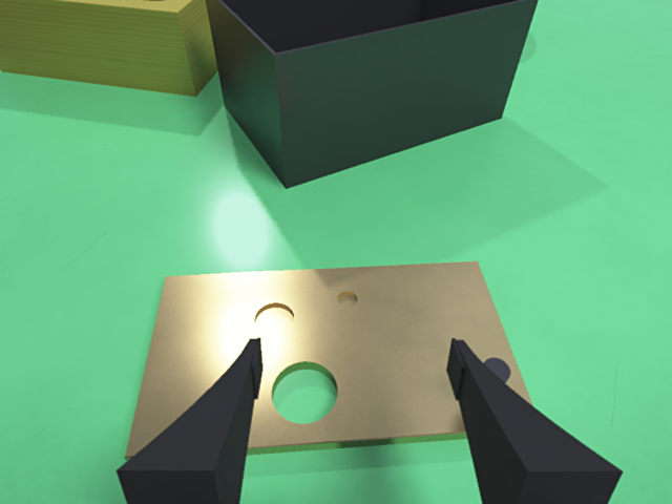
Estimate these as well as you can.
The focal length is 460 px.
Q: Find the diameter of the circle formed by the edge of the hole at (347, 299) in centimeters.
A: 1.1
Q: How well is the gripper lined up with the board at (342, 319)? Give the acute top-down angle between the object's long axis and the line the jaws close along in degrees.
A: 4
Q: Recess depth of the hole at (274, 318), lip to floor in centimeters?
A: 0.5
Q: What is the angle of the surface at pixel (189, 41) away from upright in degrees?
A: 1
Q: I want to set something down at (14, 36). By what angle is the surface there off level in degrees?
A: 90
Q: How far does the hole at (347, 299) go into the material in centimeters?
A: 0.3
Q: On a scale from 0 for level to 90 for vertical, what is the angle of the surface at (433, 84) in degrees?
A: 90
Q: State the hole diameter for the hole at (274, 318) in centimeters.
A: 2.1
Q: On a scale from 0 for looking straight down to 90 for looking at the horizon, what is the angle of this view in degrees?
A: 43
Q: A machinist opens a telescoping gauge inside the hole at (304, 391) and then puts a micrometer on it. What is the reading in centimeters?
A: 3.1
